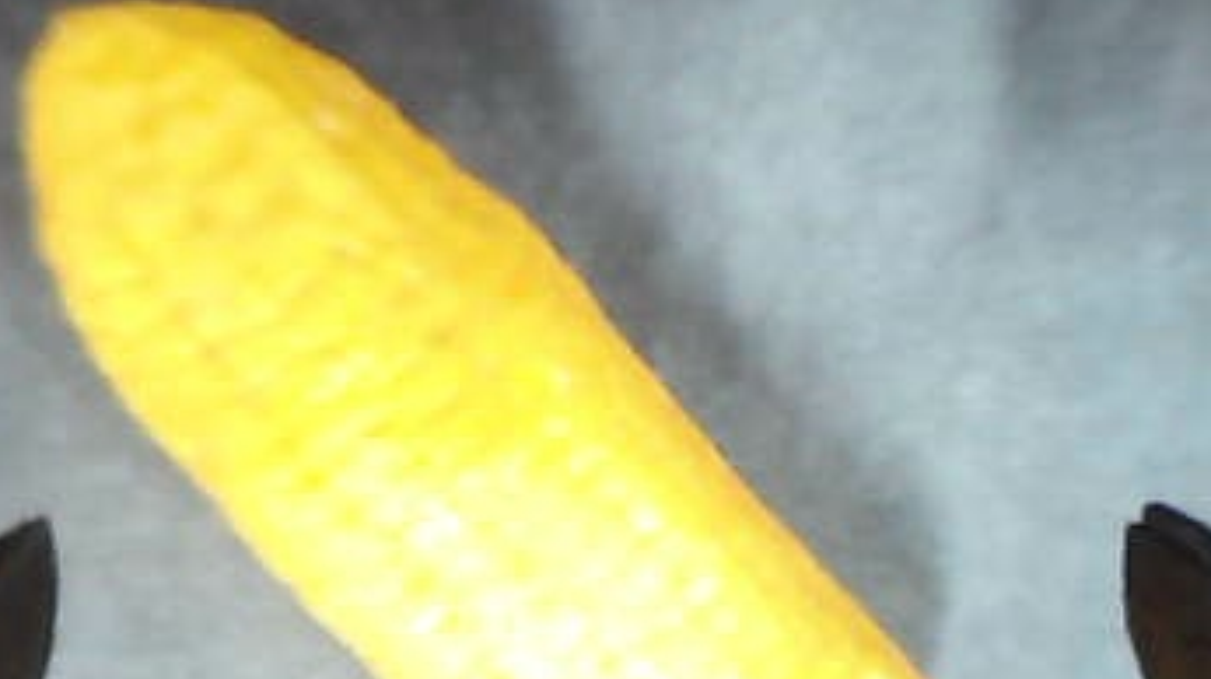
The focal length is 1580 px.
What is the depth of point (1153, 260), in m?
0.19
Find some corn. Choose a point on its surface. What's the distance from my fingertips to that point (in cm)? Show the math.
Where the fingertips would meet: at (597, 565), depth ≈ 13.3 cm
Corn: at (505, 523), depth ≈ 14.1 cm
Forward = object depth - fingertip depth = 14.1 - 13.3 = 0.8 cm
Right of the fingertips ≈ -0.8 cm
Down from the fingertips ≈ -0.2 cm
Straight-line distance = √(forward² + right² + down²) = √(0.8² + (-0.8)² + (-0.2)²) = 1.1 cm
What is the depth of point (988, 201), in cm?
18.3
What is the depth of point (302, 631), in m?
0.18
